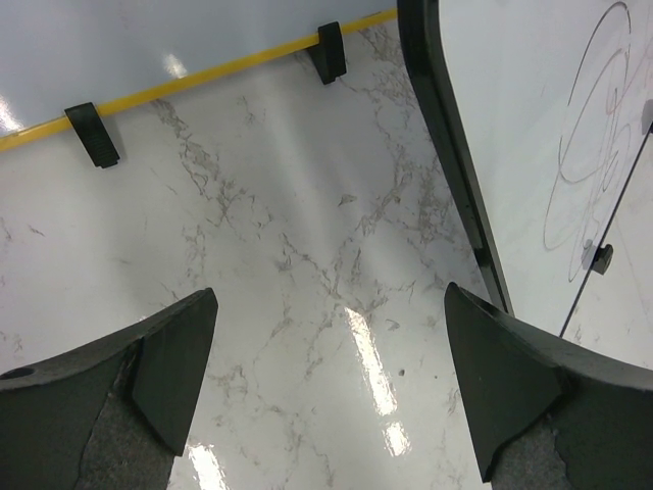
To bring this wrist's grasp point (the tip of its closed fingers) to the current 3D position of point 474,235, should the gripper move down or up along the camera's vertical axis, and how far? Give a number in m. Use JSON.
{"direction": "up", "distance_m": 0.022}

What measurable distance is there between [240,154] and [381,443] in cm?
21.0

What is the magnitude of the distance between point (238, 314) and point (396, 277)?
4.32 inches

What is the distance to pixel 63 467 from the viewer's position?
0.225ft

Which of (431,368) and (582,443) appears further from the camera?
(431,368)

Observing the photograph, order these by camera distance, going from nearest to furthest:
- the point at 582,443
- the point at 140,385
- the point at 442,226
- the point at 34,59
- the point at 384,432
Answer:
the point at 582,443, the point at 140,385, the point at 34,59, the point at 384,432, the point at 442,226

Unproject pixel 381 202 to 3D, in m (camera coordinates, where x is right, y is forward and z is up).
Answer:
(0.034, 0.279, 0.031)

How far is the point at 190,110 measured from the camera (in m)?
0.244

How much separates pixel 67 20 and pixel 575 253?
29.6 cm

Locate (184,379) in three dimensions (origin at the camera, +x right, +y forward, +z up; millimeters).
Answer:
(-44, 117, -39)

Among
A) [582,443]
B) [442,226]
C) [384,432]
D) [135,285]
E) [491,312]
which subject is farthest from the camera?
[442,226]

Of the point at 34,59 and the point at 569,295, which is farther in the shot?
the point at 569,295

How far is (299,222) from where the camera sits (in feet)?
0.853

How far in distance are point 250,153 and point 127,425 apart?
0.194 m

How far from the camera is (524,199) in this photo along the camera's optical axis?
0.134 meters

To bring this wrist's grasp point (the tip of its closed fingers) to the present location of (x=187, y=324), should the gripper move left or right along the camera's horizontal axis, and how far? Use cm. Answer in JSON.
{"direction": "left", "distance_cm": 4.2}

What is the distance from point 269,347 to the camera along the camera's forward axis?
0.814 feet

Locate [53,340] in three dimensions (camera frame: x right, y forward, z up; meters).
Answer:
(-0.151, 0.213, -0.051)

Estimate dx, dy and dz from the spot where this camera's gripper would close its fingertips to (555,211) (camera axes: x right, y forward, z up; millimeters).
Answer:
(97, 20, 34)

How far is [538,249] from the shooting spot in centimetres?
16.6

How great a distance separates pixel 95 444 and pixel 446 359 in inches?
9.84

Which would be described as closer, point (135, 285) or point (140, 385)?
point (140, 385)

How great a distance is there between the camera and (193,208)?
0.240 m

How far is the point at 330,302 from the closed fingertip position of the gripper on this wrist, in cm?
11.5

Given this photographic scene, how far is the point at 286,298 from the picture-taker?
254mm

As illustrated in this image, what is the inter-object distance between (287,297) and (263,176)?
79 mm

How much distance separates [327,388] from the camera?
0.257 metres
